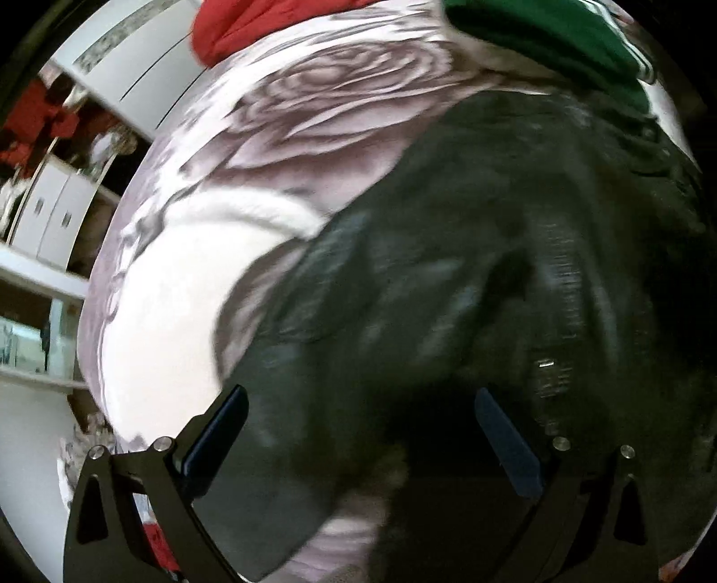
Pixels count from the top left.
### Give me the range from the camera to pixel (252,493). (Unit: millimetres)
171 mm.

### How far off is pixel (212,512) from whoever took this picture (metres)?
0.188 m from the camera.

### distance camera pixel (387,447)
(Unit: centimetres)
Roughly 14.9 cm from the viewpoint.

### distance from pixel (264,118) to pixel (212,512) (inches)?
My estimate is 19.9 in.

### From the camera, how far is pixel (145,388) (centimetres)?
Somewhere near 27.2 cm.

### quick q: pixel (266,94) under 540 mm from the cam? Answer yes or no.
yes

